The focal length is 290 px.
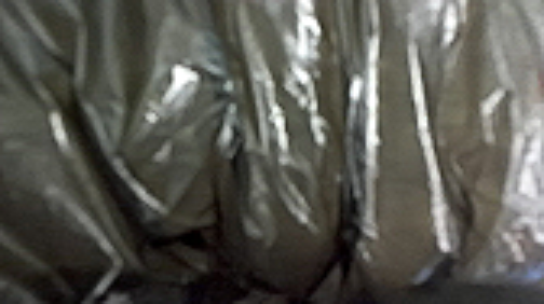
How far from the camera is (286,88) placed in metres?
0.136
